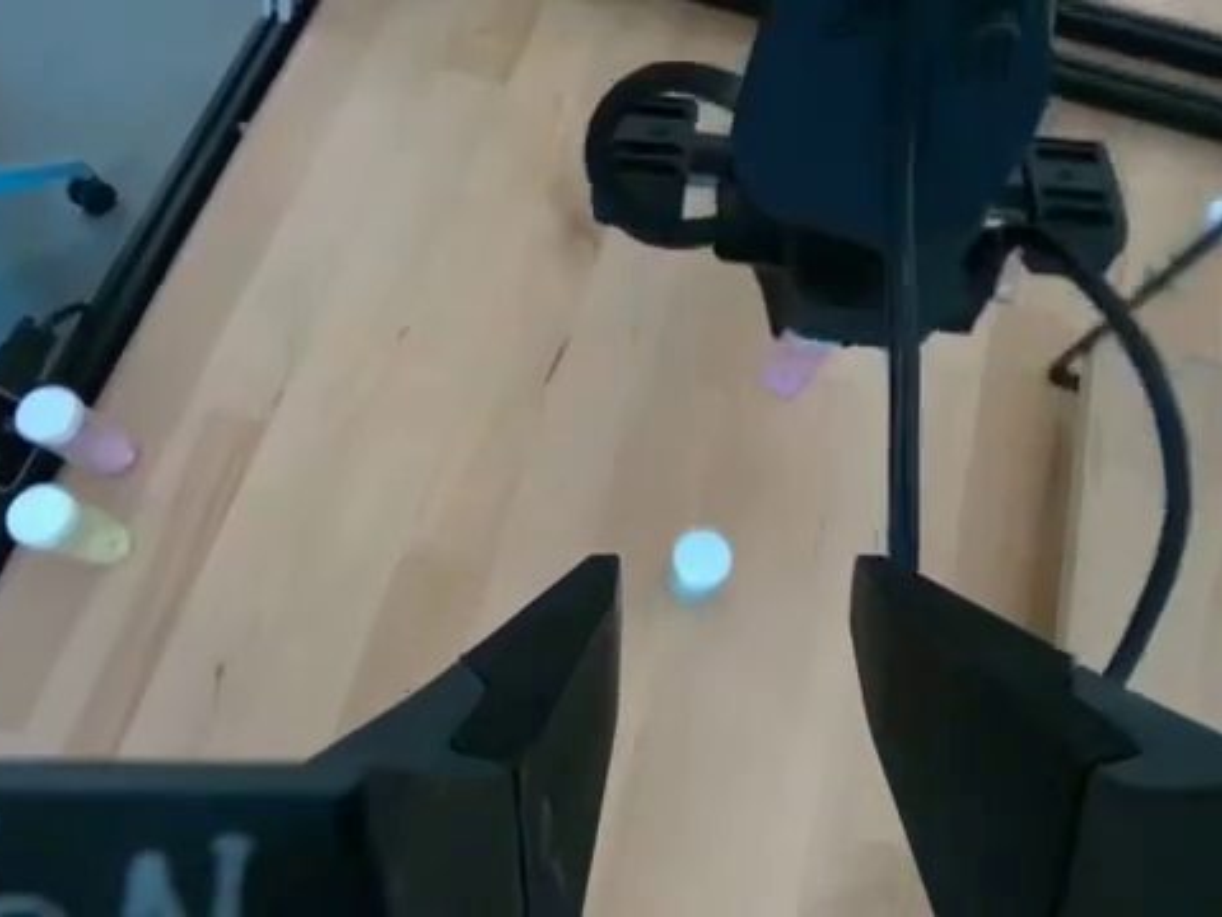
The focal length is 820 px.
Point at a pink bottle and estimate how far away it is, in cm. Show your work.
Position in the image: (57, 424)
Edge pixels: (21, 401), (134, 460)
Size in the image = sqrt((134 - 21)**2 + (460 - 401)**2) = 127 px
True size ~ 6.1 cm
Depth = focal length * true size / size in the image = 820 * 6.1 / 127 = 39.4 cm
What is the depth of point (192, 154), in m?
0.497
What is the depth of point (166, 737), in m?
0.389
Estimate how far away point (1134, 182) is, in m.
0.535
